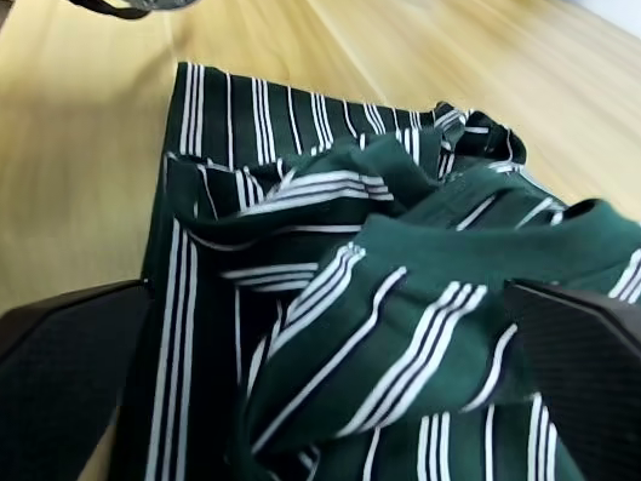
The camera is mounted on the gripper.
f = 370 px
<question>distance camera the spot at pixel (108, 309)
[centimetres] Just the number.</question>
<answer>7.6</answer>
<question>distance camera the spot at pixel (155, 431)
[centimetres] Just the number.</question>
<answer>9.5</answer>
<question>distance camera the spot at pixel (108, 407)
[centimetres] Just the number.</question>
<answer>7.5</answer>
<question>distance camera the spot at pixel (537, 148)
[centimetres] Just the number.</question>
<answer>28.1</answer>
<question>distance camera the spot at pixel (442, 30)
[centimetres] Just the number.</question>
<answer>43.9</answer>
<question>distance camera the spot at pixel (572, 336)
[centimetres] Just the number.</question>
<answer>6.6</answer>
